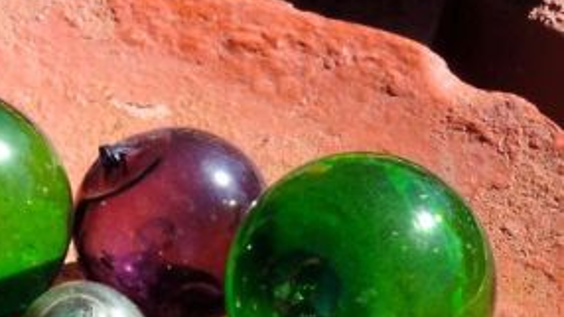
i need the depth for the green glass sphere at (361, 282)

0.800 m

